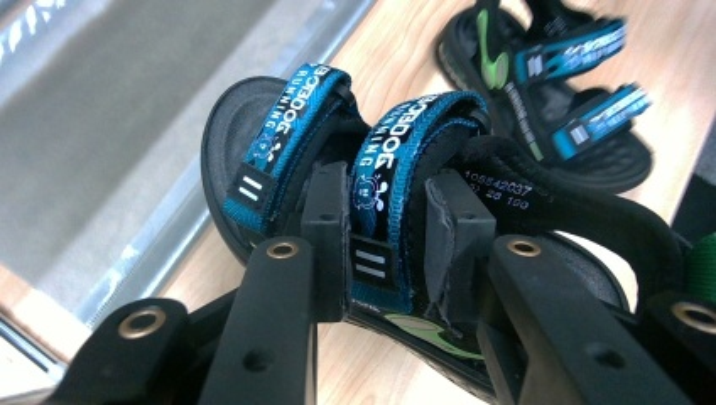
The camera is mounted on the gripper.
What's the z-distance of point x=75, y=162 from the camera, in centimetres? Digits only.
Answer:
29.3
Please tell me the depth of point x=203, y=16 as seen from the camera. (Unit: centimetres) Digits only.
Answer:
33.5
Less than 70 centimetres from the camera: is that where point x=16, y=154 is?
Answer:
Yes
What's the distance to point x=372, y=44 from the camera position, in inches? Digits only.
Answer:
12.8
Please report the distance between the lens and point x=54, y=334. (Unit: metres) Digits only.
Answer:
0.256
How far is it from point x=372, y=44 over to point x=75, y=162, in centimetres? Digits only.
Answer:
26.6
